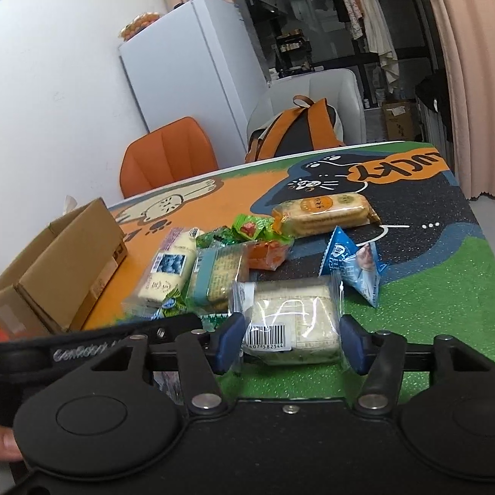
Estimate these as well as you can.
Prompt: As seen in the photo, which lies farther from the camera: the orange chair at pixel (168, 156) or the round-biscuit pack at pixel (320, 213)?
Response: orange chair

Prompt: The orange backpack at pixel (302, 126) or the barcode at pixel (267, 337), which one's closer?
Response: barcode

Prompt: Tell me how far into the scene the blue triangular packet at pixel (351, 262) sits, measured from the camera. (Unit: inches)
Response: 7.5

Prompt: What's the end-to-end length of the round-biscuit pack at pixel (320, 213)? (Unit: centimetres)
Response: 9.4

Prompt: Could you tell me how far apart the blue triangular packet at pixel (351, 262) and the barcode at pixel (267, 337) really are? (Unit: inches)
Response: 3.3

